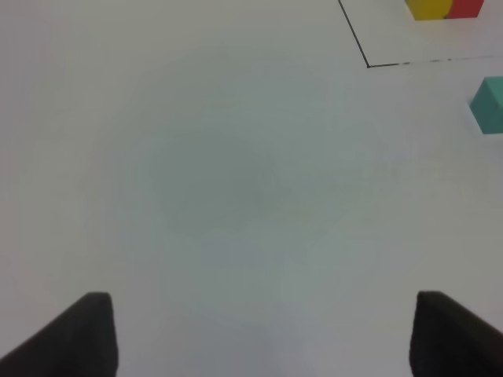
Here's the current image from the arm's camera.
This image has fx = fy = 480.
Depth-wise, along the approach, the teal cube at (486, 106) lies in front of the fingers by 36 centimetres.
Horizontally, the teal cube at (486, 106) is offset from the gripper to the right.
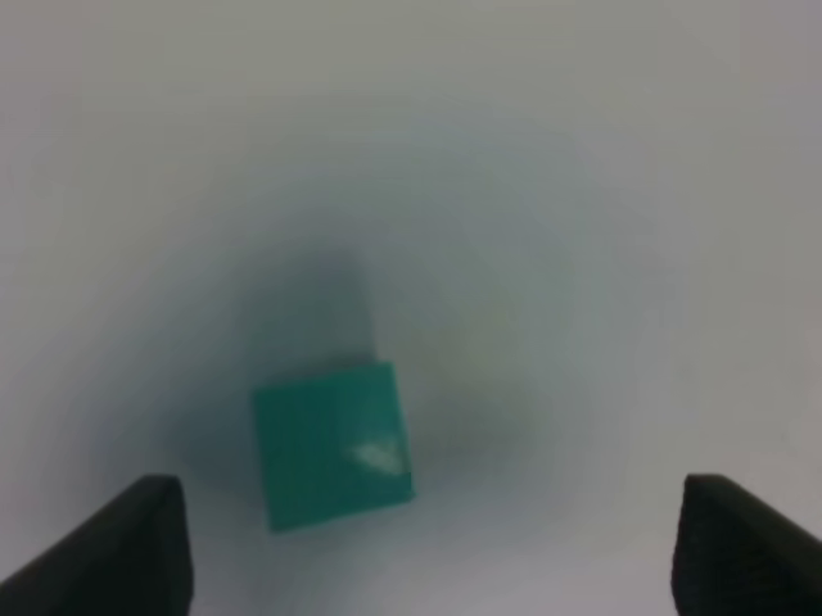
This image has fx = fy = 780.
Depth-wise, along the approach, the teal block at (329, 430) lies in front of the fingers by 8 centimetres.
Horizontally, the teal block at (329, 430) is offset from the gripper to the left.
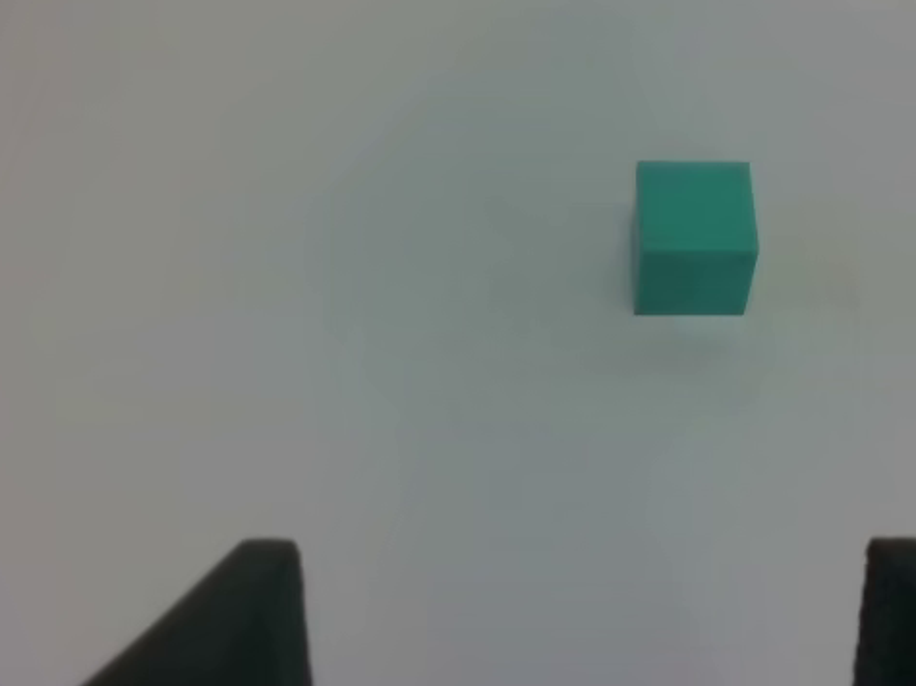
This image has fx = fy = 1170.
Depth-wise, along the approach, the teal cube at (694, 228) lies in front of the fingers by 27 centimetres.
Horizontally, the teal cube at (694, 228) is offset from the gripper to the right.
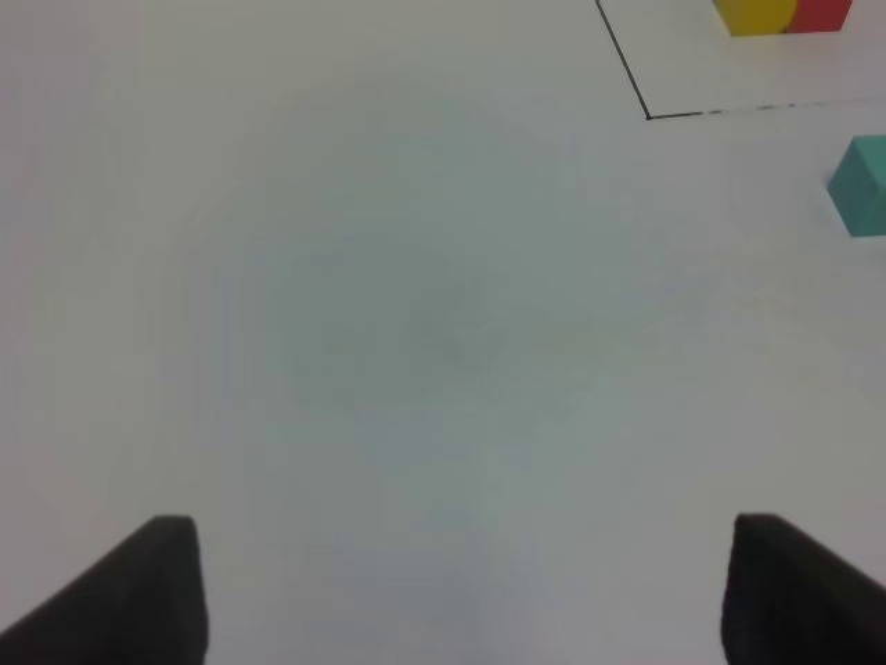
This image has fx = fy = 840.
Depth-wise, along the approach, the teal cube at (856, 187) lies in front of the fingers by 36 centimetres.
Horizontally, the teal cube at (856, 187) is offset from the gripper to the right.
